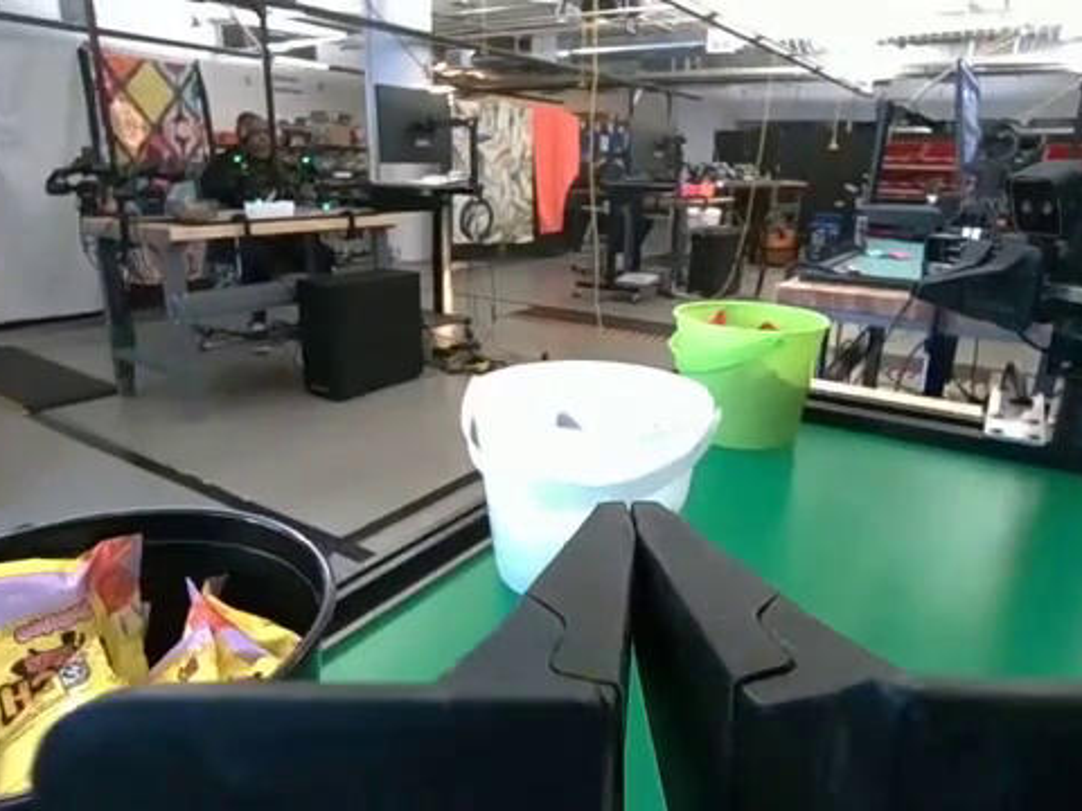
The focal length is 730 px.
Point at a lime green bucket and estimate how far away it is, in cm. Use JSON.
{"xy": [751, 363], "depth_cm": 64.3}
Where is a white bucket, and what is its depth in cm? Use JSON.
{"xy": [596, 415], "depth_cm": 51.2}
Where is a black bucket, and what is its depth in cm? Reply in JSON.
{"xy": [199, 541], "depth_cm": 28.1}
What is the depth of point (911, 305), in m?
1.66
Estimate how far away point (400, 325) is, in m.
3.77
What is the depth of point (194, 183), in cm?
325.3
